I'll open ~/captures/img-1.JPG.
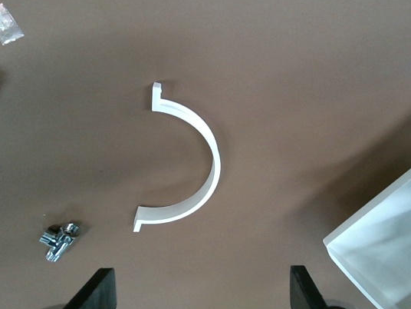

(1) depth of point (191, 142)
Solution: approx. 365mm
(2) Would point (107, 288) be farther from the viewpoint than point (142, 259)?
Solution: no
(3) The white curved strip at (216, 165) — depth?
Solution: approx. 361mm
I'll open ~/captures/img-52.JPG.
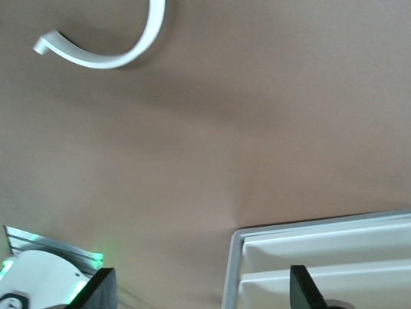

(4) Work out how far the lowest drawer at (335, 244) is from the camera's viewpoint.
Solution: approx. 421mm
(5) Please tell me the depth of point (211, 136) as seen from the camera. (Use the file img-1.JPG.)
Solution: approx. 349mm
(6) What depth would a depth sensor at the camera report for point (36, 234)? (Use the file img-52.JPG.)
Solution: approx. 592mm
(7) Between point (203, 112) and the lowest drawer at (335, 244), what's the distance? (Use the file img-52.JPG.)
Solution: approx. 271mm
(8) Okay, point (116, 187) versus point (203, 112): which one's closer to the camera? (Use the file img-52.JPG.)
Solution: point (203, 112)
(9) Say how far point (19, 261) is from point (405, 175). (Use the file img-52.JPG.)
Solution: approx. 690mm
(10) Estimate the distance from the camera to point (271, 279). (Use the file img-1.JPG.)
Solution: approx. 491mm
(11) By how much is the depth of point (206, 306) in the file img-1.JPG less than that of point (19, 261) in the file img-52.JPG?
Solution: 90mm
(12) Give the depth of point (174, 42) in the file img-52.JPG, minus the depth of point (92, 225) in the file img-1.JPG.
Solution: -68mm
